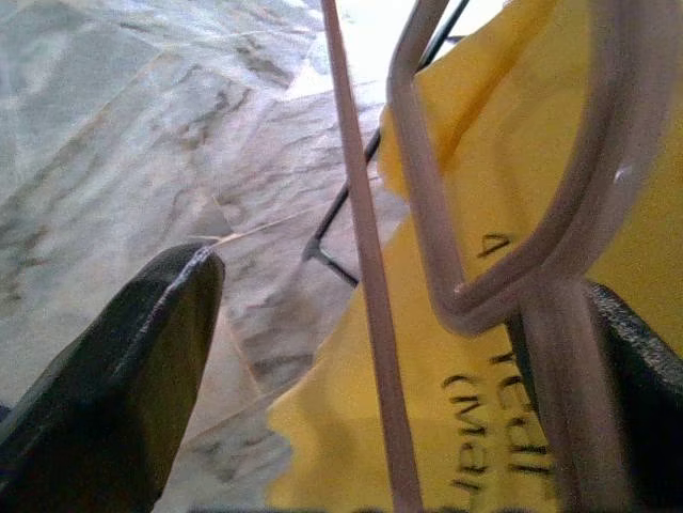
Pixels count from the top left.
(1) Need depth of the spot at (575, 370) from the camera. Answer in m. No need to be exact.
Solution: In camera coordinates, the spot at (575, 370) has a depth of 0.07 m.
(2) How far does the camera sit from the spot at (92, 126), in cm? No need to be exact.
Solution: The depth of the spot at (92, 126) is 90 cm.
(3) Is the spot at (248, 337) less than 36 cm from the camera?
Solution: No
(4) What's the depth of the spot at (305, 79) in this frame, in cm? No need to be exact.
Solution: Seen from the camera, the spot at (305, 79) lies at a depth of 113 cm.
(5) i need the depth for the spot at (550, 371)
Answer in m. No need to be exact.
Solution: Seen from the camera, the spot at (550, 371) lies at a depth of 0.07 m.
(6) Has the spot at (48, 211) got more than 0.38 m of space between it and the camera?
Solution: Yes
